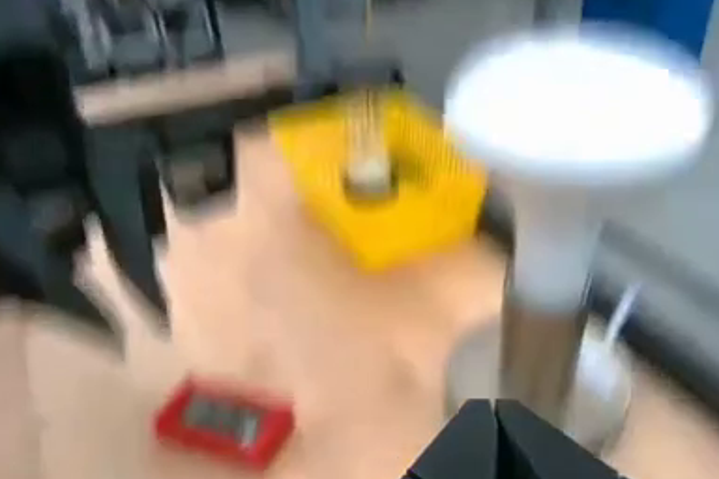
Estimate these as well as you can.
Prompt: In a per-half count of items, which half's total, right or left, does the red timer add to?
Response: Left.

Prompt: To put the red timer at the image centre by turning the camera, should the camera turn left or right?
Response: Left.

